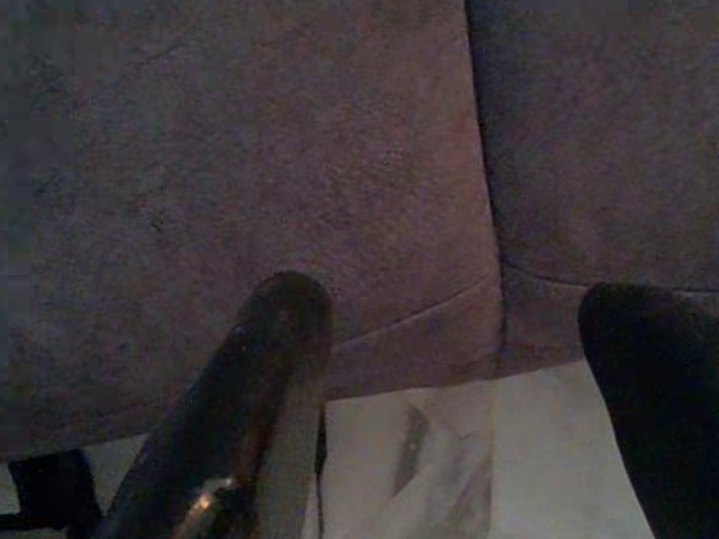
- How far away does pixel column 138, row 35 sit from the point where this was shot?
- About 183 mm.
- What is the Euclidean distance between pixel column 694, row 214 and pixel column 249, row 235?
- About 172 mm apart.
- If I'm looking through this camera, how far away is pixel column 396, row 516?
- Looks like 619 mm.
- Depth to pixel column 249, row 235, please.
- Depth: 197 mm.
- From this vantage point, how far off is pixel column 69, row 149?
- 184 mm or so.
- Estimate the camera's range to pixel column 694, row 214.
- Roughly 211 mm from the viewpoint.
